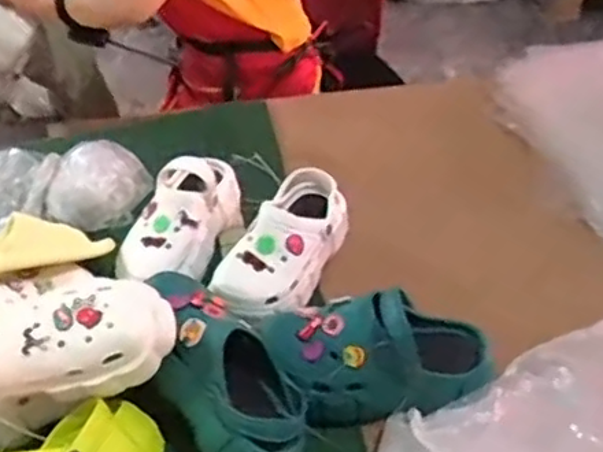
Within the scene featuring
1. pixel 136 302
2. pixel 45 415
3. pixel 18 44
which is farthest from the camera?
pixel 18 44

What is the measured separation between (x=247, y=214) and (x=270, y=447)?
0.363 m

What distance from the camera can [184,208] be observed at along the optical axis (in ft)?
3.085

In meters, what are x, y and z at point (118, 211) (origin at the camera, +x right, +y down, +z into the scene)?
(-0.252, -0.019, 1.050)

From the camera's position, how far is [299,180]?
0.995 meters

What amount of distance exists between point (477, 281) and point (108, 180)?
0.516 m

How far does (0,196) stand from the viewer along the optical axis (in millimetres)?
1095

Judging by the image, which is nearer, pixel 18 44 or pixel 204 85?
pixel 18 44

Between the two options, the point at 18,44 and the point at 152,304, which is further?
the point at 18,44

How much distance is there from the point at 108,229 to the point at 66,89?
47.5 centimetres

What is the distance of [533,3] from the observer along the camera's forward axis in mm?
2387

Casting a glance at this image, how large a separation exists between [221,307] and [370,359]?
170 millimetres

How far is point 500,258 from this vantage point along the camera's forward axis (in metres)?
1.029

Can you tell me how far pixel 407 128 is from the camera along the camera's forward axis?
114.0 cm

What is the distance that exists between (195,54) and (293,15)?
0.183 meters

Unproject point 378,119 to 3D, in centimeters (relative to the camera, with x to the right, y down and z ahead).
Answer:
(11.4, -15.6, 114.1)

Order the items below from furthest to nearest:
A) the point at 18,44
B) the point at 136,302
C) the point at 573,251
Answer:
1. the point at 18,44
2. the point at 573,251
3. the point at 136,302

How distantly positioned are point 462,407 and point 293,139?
0.502 metres

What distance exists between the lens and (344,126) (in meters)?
1.130

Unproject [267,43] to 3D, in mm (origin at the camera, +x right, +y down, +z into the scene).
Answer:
(-58, -312, 1319)

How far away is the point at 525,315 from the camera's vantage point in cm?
99.0

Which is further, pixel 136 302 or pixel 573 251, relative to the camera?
pixel 573 251

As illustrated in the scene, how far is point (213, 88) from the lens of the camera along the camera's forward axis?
1378mm
